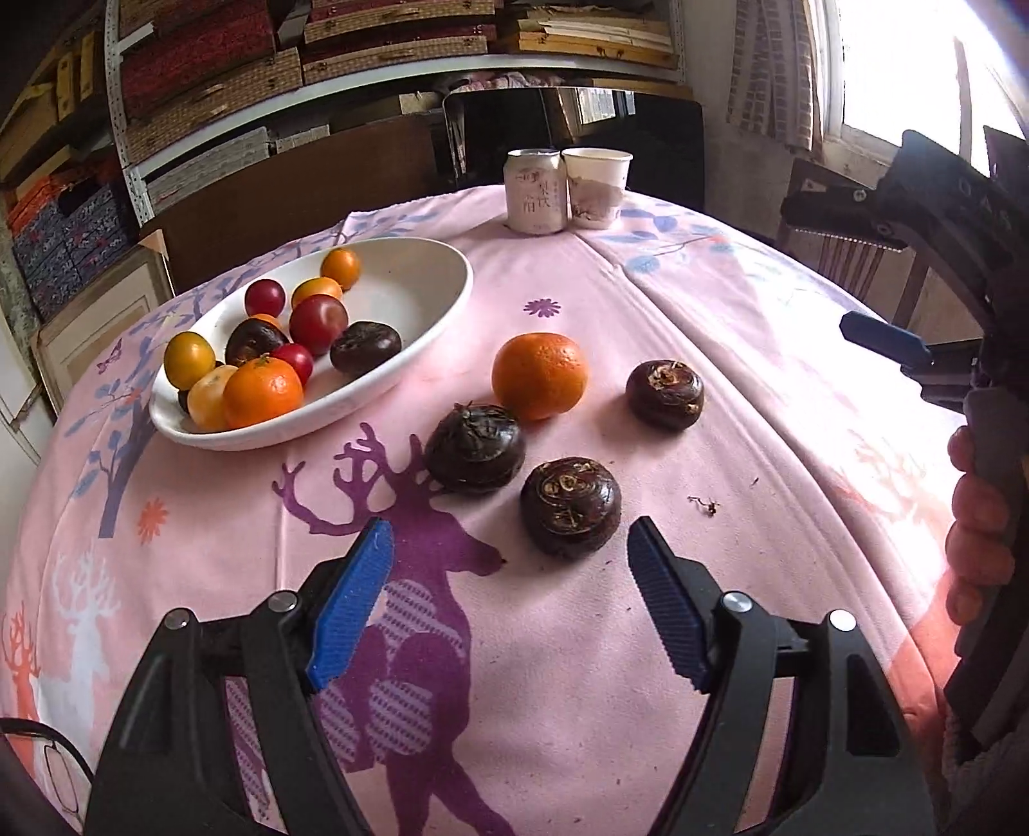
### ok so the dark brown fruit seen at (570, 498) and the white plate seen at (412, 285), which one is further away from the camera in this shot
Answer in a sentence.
The white plate is deeper.

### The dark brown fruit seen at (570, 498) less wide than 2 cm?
No.

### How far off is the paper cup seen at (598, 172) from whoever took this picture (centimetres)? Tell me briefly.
33.1 cm or so.

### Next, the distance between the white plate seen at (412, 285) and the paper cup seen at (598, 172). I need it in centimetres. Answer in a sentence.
It comes to 21.9 cm.

